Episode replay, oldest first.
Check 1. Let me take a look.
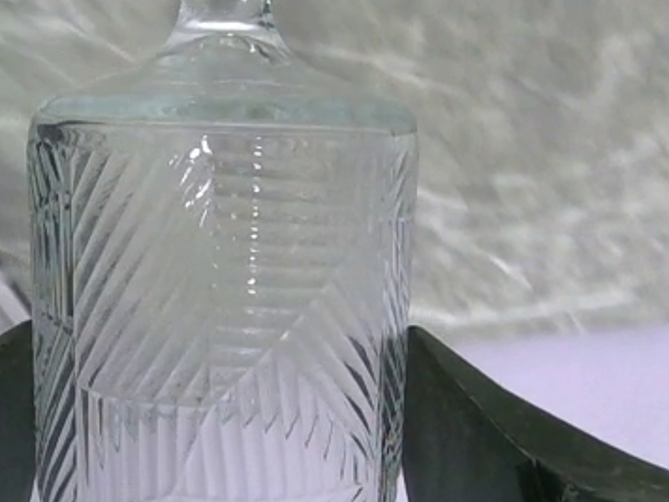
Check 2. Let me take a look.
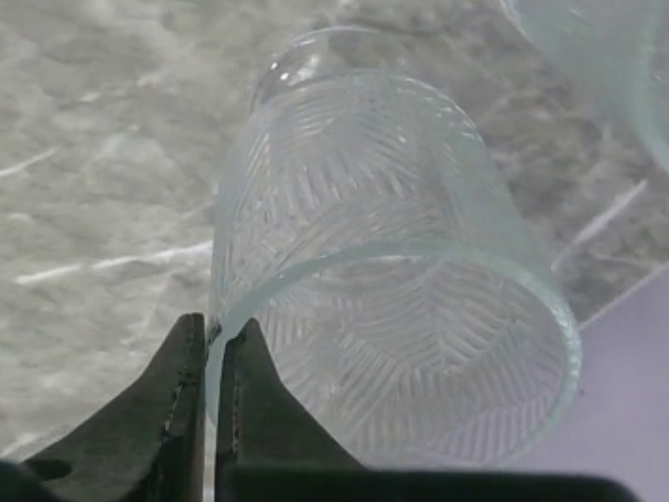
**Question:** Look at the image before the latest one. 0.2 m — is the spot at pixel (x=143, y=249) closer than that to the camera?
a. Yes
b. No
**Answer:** a

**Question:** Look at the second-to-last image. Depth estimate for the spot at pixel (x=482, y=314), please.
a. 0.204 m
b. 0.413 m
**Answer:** b

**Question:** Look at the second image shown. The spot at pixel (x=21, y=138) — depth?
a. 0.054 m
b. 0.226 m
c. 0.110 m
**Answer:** b

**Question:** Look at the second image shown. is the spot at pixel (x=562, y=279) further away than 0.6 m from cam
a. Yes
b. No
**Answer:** b

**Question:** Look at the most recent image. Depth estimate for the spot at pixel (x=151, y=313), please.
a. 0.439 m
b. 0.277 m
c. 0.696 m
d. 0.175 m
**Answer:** b

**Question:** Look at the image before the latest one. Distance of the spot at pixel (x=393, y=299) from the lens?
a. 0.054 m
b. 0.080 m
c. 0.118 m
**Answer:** c

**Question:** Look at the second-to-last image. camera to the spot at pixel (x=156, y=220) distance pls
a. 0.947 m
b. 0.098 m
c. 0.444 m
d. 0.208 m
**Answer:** b

